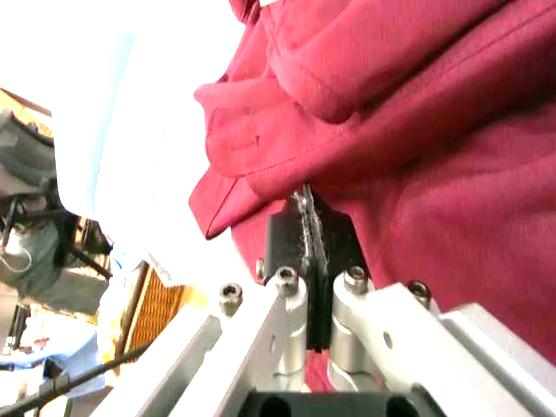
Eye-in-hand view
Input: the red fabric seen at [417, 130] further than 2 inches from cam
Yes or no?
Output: Yes.
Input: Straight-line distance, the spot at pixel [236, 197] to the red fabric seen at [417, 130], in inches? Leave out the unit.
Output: 4.7
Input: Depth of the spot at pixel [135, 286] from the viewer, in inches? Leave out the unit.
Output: 48.6
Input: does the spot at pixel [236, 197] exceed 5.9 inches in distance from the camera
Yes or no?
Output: Yes.
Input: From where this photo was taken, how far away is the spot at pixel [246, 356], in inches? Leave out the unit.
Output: 2.6
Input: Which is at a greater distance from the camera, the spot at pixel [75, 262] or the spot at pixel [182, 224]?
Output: spot at pixel [75, 262]
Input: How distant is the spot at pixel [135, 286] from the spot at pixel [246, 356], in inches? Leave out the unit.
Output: 52.6
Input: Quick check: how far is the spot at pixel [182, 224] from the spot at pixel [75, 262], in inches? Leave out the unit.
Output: 66.5
